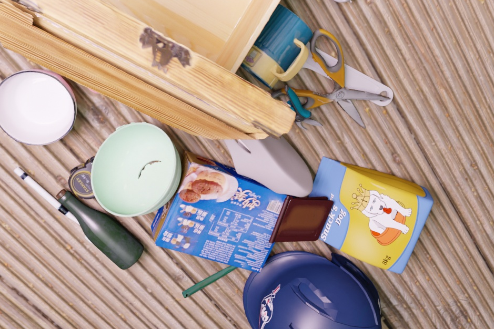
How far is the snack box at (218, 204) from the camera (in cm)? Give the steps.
Opposite edges: (159, 208), (272, 247)
Actual size ≈ 20.8 cm
Size in the image = sqrt((272 - 159)^2 + (247 - 208)^2) = 120 px
Focal length ≈ 480 px
Distance from the camera = focal length * actual size / size in the image = 480 * 20.8 / 120 = 83.2 cm
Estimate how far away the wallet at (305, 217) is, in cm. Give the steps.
Opposite edges: (270, 242), (332, 201)
Actual size ≈ 13.2 cm
Size in the image = sqrt((332 - 270)^2 + (242 - 201)^2) = 74 px
Distance from the camera = focal length * actual size / size in the image = 480 * 13.2 / 74 = 85.6 cm
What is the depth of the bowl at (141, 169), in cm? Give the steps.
Opposite edges: (136, 122), (136, 216)
Actual size ≈ 15.2 cm
Size in the image = 216 - 122 = 94 px
Distance from the camera = focal length * actual size / size in the image = 480 * 15.2 / 94 = 77.6 cm
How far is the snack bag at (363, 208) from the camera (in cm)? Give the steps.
Opposite edges: (309, 193), (419, 234)
Actual size ≈ 21.7 cm
Size in the image = sqrt((419 - 309)^2 + (234 - 193)^2) = 117 px
Distance from the camera = focal length * actual size / size in the image = 480 * 21.7 / 117 = 89.0 cm
